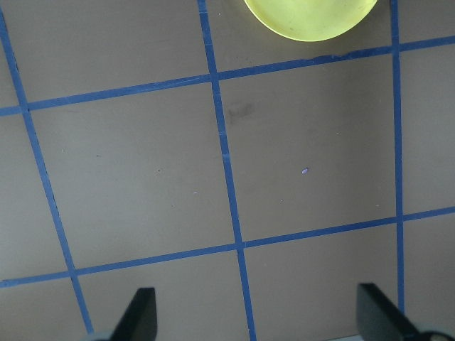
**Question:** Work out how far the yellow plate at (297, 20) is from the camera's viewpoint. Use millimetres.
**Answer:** 406

